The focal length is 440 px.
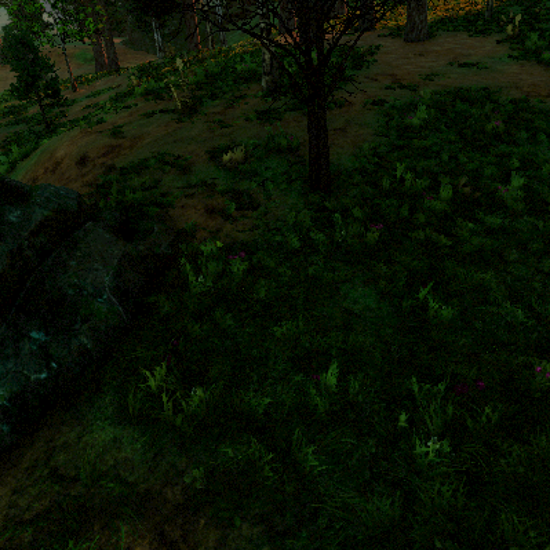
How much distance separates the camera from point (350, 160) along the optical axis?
6.46 meters

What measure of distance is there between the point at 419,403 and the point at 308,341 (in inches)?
46.2

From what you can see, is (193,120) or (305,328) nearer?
(305,328)

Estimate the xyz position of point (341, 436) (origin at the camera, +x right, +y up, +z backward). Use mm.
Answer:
(461, -1044, -3071)

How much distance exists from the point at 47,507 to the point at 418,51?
44.8 feet

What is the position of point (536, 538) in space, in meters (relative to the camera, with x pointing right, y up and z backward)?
(1.43, -1.40, -2.43)

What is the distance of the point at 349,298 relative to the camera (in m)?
4.16

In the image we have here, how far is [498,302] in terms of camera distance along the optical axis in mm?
3752

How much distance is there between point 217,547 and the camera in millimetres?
2793

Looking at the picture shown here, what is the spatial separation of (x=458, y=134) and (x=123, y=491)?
6327mm

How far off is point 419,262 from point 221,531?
9.26 feet

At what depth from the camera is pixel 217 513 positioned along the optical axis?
9.49ft

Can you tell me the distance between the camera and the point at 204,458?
3.22 m

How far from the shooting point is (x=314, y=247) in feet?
15.9

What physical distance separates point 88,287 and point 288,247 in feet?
6.38

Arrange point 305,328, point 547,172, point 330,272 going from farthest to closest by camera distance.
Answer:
point 547,172
point 330,272
point 305,328

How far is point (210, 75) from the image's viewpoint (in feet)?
41.3

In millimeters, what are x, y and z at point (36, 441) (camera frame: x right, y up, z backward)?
(-1706, -1173, -3686)

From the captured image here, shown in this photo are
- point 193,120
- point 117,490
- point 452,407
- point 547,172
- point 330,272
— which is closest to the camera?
point 452,407

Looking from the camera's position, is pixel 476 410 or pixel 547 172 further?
pixel 547 172

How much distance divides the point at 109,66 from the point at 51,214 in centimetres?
3045

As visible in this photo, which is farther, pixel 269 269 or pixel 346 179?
pixel 346 179

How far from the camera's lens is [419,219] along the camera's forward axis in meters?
4.82
